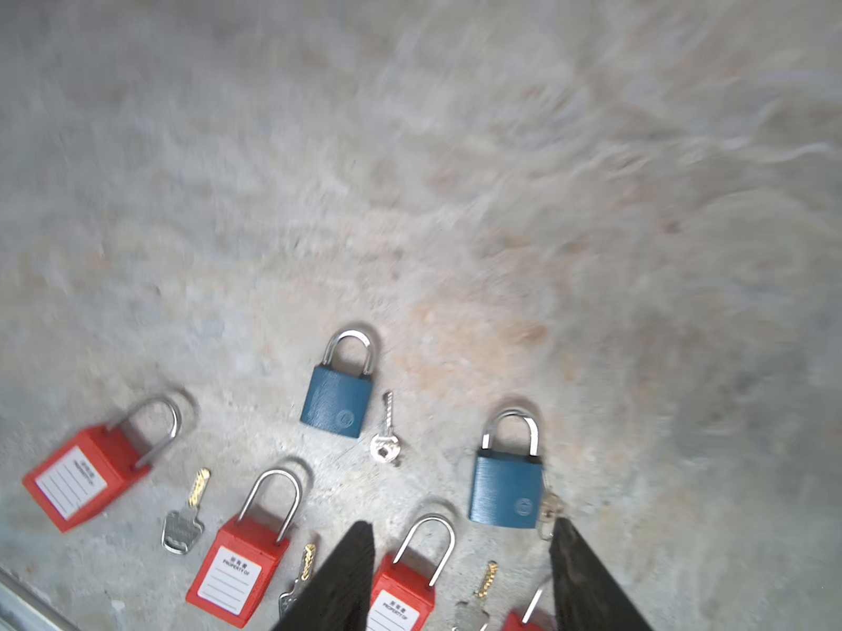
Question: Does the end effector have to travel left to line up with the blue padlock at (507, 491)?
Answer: nope

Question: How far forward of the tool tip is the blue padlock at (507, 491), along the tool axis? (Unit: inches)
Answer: 3.8 inches

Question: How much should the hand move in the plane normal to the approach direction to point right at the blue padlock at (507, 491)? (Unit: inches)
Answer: 1.4 inches right and 3.6 inches down

